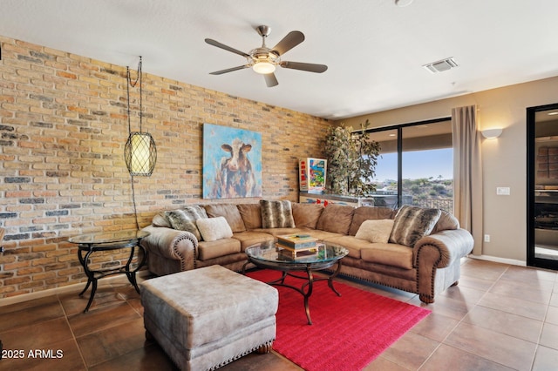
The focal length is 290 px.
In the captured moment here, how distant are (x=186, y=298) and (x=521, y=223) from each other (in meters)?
4.82

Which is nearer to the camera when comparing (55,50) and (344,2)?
(344,2)

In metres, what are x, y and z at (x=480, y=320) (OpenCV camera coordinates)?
(1.77, 1.19, 2.56)

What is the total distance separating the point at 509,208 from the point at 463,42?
2.77 metres

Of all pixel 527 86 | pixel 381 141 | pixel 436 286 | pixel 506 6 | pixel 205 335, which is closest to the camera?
pixel 205 335

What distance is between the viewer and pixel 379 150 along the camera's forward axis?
6.12 meters

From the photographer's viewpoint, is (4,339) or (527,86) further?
(527,86)

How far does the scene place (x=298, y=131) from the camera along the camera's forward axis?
6012 millimetres

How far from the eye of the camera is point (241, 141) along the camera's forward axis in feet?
16.2

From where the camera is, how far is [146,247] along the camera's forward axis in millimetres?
3713

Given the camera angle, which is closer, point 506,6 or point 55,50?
point 506,6

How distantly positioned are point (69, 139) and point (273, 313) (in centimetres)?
301

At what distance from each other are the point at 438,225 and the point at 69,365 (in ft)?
12.3

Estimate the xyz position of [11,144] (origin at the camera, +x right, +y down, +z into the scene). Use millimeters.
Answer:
(-2715, -421, 2967)

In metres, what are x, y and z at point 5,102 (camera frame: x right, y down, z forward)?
(-2.76, -0.84, 2.95)

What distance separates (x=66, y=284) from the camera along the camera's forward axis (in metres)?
3.29

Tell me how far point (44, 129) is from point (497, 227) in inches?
243

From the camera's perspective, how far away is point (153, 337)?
211cm

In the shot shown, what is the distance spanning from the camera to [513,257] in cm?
436

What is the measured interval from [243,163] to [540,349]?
411cm

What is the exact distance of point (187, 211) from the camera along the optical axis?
12.8 ft

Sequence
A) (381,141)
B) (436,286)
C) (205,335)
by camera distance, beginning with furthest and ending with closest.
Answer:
1. (381,141)
2. (436,286)
3. (205,335)

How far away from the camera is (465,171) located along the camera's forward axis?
4.73 meters
